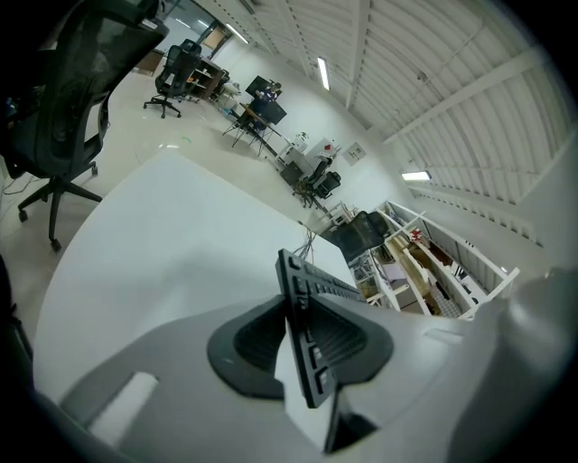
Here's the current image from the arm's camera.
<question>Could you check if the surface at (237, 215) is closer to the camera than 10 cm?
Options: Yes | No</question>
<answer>No</answer>
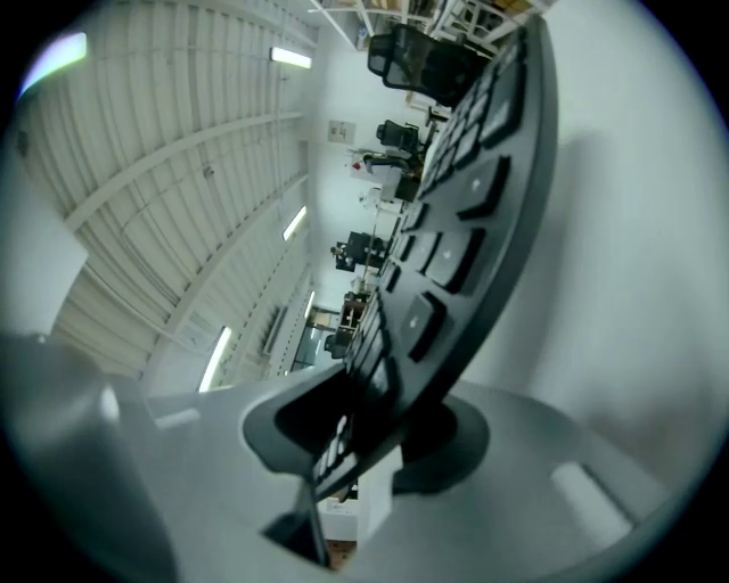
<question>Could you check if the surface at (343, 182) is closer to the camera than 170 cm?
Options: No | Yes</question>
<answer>No</answer>
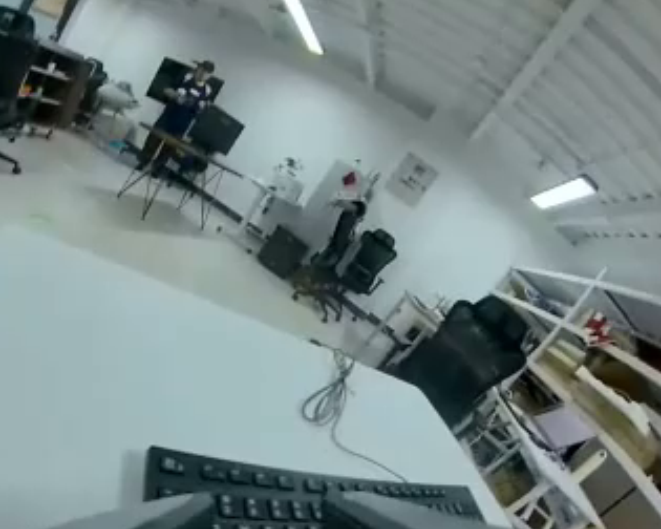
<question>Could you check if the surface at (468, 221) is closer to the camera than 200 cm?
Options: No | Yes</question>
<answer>No</answer>
